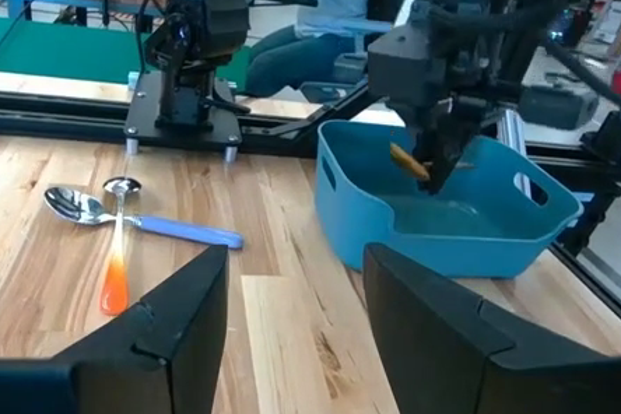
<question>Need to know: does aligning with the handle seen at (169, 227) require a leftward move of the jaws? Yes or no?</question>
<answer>Yes.</answer>
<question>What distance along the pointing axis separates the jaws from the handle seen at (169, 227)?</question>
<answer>247 mm.</answer>
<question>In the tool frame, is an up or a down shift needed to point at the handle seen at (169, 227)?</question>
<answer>Down.</answer>
